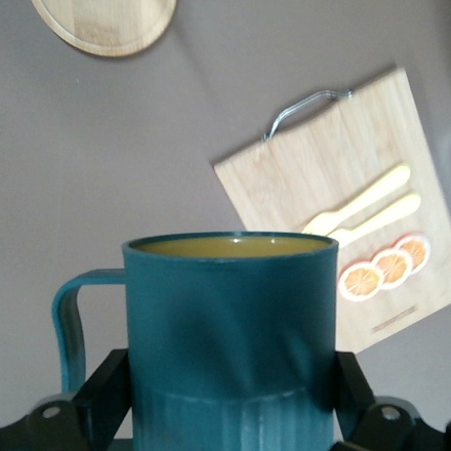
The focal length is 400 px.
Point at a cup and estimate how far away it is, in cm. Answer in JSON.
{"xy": [232, 311], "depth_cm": 10.9}
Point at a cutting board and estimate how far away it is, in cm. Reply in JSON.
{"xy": [300, 173], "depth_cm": 45.9}
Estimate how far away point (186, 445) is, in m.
0.12
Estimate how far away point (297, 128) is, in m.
0.44
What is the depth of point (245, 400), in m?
0.11
